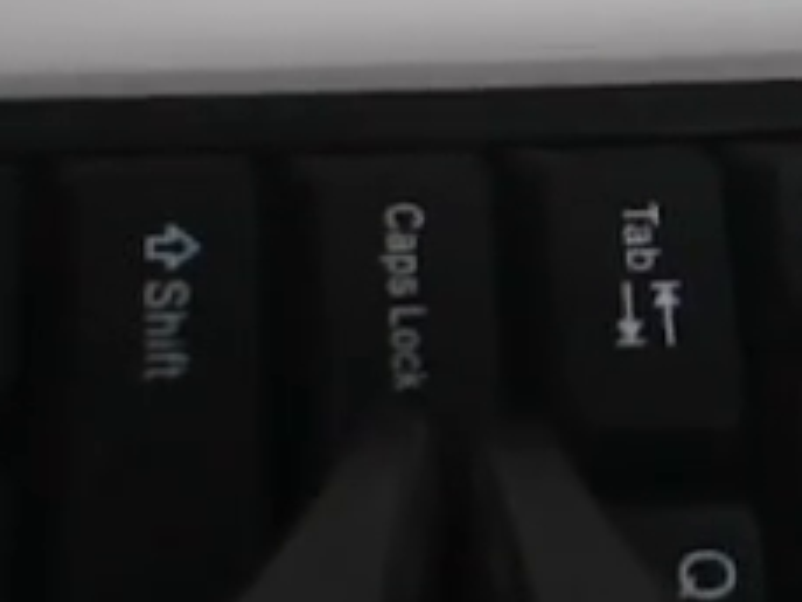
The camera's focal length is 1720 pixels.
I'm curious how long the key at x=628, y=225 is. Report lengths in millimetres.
23 millimetres
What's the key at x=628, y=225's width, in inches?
0.6 inches
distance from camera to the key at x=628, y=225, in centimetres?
14.0 centimetres
